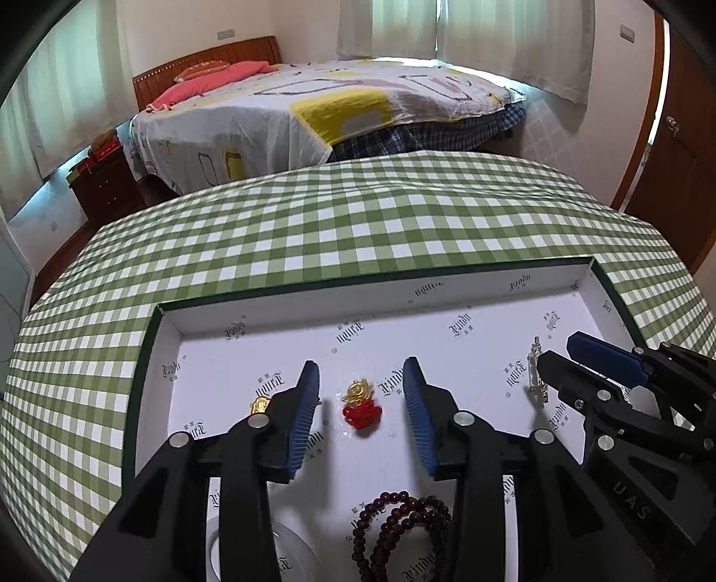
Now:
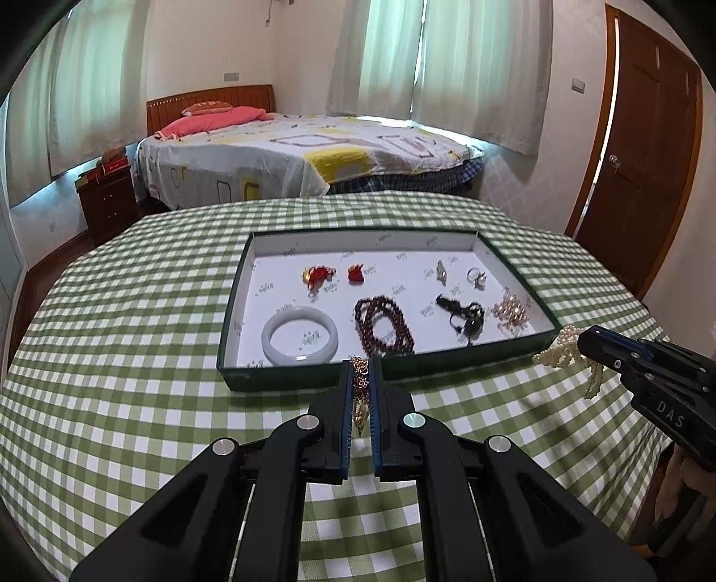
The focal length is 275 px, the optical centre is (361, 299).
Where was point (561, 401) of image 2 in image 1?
out of view
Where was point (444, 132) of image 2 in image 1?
[478, 73]
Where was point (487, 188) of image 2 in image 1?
[530, 137]
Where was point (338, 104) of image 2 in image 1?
[350, 46]
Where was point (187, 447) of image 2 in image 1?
out of view
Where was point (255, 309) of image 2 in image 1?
hidden
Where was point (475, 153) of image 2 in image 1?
[515, 97]
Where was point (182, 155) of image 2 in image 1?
[164, 128]
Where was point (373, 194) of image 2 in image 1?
[400, 157]
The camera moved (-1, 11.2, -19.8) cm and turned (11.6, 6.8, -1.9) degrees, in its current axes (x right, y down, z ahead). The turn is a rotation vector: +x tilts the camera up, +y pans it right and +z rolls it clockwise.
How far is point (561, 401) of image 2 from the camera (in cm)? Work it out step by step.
Match in image 1: out of view, so can't triangulate
Depth ≈ 20.5 cm
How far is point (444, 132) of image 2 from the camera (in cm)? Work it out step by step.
Match in image 1: (478, 73)
Lens distortion: too large to triangulate
Depth ≈ 152.6 cm
